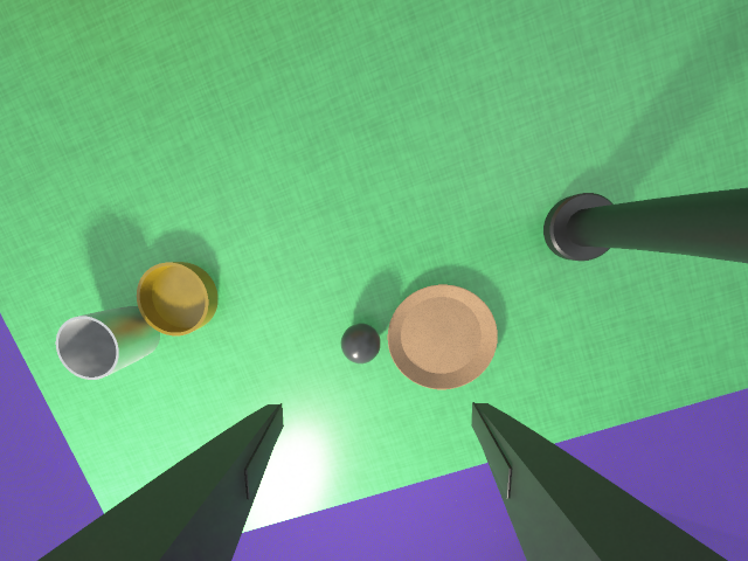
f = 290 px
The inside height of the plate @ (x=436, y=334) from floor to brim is 12 mm.
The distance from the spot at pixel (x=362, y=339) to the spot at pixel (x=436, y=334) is 116 mm.
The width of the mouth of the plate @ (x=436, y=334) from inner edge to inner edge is 154 mm.
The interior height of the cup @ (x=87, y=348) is 69 mm.
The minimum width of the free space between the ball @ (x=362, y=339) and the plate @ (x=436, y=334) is 12 mm.
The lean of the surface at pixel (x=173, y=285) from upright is 90 degrees.
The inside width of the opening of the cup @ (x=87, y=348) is 82 mm.
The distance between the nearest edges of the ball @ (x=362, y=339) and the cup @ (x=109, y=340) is 291 mm.
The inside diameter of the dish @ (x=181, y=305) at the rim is 99 mm.
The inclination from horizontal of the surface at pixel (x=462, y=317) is 0 degrees.
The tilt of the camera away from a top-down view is 8 degrees.
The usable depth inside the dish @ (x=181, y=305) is 21 mm.
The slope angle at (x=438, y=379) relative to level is 31 degrees.
